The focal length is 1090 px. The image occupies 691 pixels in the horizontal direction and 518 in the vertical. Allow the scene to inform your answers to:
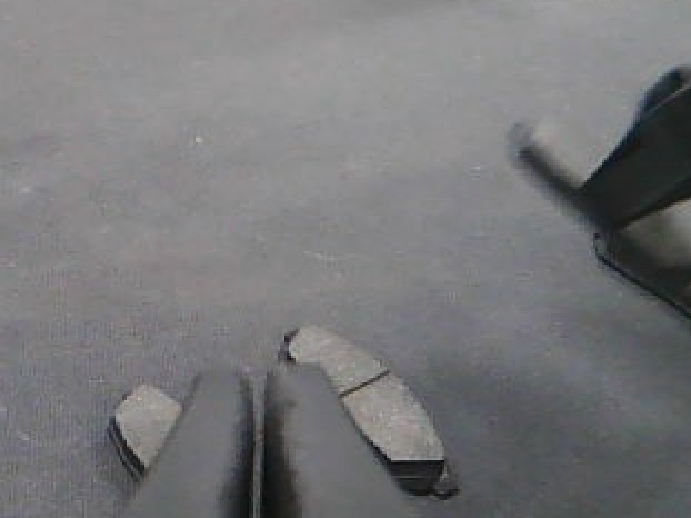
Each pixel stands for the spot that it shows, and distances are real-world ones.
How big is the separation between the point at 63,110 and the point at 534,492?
42.1 centimetres

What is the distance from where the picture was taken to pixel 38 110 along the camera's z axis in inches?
28.76

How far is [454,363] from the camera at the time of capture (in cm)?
54.0

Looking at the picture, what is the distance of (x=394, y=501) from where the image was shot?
9.7 cm

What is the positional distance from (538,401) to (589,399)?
0.024 metres

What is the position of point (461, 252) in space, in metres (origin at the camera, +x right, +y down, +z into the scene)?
(0.064, -0.004, 0.618)

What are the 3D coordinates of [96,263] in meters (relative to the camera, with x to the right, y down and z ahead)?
(-0.135, 0.003, 0.587)

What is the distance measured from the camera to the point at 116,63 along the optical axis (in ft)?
2.620

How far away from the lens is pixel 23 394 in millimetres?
501

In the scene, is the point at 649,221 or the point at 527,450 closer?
the point at 527,450

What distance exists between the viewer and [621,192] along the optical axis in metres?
0.487

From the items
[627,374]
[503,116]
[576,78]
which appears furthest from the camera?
[576,78]

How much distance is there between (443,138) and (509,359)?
221 millimetres

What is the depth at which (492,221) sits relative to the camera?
647 mm

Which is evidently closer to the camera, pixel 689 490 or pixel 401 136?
pixel 689 490

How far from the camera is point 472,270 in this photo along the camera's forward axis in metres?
0.604

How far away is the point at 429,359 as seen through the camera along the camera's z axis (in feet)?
1.778

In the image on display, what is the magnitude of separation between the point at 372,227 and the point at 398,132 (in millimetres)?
121

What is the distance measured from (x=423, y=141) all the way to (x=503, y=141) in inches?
2.03

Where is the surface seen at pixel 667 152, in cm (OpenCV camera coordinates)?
(13.1, -4.4, 45.9)

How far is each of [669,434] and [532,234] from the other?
16.0 cm

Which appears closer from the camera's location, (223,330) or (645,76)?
(223,330)

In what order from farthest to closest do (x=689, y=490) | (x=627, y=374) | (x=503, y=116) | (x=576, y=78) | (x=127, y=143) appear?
1. (x=576, y=78)
2. (x=503, y=116)
3. (x=127, y=143)
4. (x=627, y=374)
5. (x=689, y=490)
